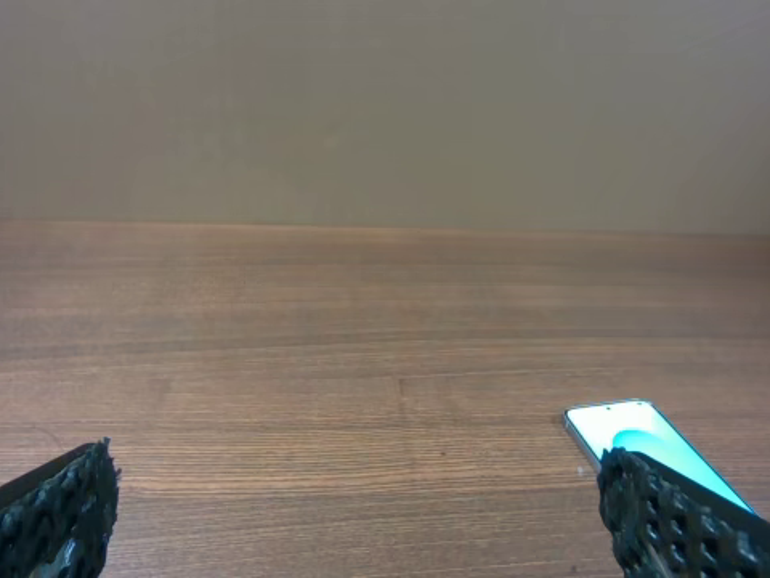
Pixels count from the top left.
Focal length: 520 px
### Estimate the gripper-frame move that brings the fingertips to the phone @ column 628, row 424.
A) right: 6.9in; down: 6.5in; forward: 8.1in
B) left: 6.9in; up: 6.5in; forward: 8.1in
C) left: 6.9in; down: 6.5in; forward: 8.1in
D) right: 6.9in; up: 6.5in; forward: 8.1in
A

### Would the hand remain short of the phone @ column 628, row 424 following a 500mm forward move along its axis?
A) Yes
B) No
B

